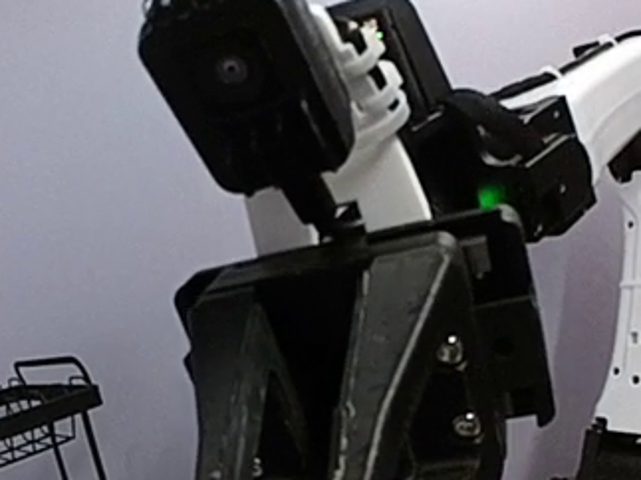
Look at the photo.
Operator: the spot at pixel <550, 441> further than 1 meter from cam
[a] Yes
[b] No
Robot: [b] No
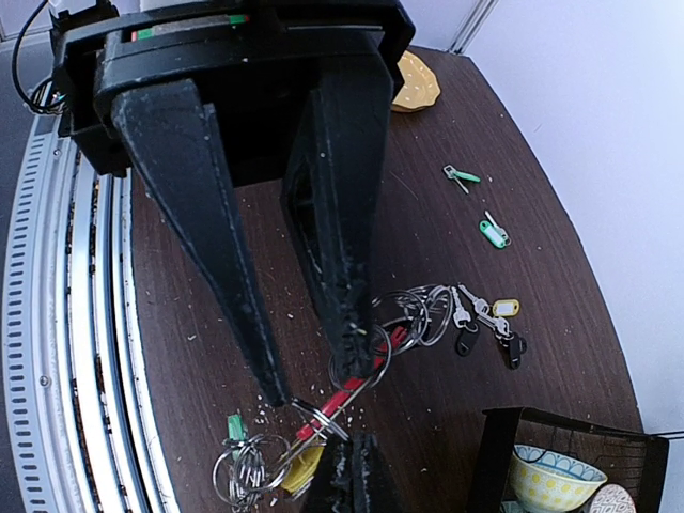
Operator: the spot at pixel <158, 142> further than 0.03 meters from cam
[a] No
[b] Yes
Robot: [b] Yes
